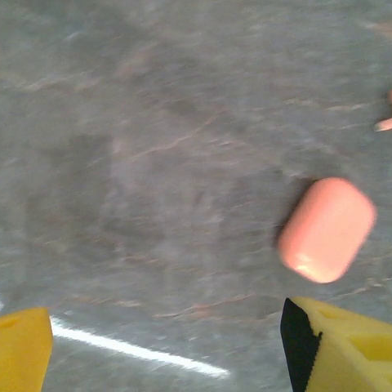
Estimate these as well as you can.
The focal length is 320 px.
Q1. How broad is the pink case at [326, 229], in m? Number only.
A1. 0.045

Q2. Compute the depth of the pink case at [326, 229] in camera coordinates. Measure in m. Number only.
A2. 0.181

